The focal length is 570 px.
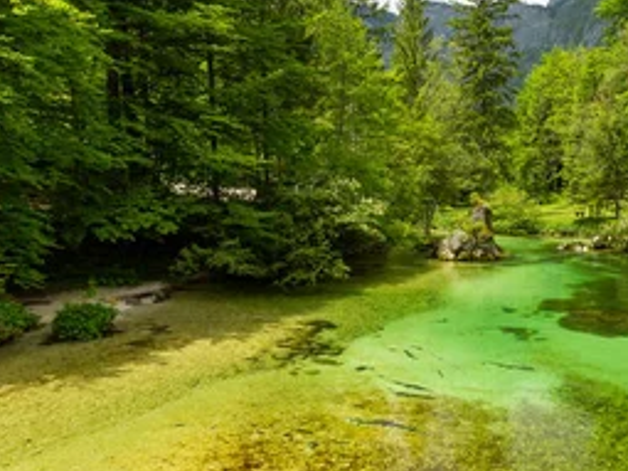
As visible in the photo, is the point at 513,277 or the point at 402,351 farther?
the point at 513,277

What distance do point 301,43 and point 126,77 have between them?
4952 mm

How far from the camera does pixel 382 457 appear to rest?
536 centimetres

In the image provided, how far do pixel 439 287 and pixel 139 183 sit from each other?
26.3 feet

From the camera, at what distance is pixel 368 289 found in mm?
15246

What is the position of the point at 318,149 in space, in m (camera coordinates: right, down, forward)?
(0.38, -2.57, 18.34)

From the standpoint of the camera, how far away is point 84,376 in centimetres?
842

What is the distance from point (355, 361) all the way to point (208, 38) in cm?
1105

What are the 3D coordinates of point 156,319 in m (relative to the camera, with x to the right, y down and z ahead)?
(-2.72, 1.62, 11.88)

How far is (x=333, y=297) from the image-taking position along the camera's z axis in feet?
46.7

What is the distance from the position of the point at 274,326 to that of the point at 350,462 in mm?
5953

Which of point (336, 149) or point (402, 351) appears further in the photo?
point (336, 149)

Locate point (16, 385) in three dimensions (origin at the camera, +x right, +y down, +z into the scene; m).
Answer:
(-3.41, 1.87, 8.10)

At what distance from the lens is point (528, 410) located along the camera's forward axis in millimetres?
6289

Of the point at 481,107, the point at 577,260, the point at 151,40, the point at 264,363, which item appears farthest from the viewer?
the point at 481,107

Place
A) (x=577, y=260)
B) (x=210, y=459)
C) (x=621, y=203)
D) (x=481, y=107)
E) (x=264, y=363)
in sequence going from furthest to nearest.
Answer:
(x=481, y=107)
(x=621, y=203)
(x=577, y=260)
(x=264, y=363)
(x=210, y=459)

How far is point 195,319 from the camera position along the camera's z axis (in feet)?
39.0

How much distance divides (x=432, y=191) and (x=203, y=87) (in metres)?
11.7

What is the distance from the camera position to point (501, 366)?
26.7 feet

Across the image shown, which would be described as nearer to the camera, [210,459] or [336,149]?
[210,459]

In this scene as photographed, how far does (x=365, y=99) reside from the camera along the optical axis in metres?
18.7

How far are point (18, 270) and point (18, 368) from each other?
295cm

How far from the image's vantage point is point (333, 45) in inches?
712
